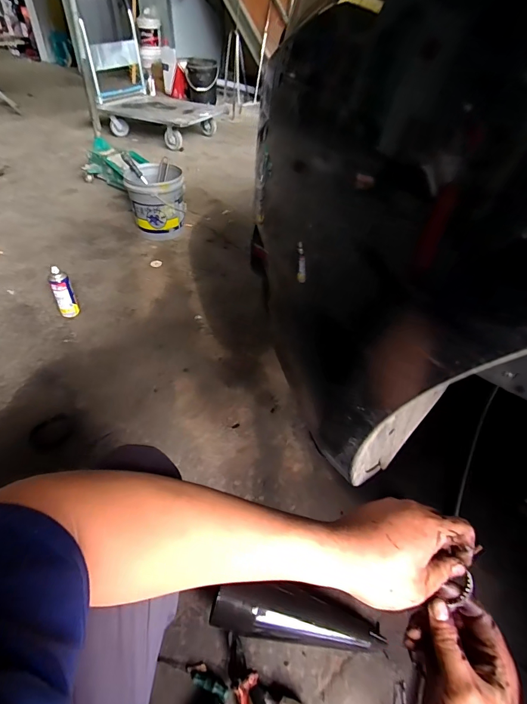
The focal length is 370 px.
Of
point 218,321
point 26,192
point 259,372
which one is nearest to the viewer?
point 259,372

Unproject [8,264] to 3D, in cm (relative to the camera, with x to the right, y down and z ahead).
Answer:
(-101.7, -35.2, 142.7)

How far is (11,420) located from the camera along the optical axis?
95.5cm

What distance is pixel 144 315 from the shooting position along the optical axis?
1274 millimetres

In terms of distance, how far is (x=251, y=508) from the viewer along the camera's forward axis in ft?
1.116

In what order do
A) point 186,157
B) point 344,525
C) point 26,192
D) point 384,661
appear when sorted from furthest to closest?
point 186,157, point 26,192, point 384,661, point 344,525

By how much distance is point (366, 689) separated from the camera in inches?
26.99

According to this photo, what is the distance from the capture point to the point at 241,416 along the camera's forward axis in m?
1.011

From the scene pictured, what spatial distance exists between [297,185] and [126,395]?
2.703 ft

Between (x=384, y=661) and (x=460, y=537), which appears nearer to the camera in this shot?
(x=460, y=537)

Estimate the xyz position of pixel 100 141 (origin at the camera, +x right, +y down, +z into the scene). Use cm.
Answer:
(-91.3, -118.1, 200.8)

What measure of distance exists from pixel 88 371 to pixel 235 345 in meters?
0.450

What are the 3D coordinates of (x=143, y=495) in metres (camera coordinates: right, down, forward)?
(-0.100, 0.118, 0.304)

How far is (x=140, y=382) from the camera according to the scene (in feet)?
3.512

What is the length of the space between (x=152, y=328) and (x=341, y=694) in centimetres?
102.4

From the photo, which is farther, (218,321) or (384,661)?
(218,321)

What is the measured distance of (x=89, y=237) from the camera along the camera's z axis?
159.5cm

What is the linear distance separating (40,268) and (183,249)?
1.855 ft

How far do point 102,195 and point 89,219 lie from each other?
35.1 centimetres

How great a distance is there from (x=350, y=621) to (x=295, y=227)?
29.75 inches

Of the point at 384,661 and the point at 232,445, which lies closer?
the point at 384,661

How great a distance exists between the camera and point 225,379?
1097mm

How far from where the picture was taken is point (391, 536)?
0.345 m
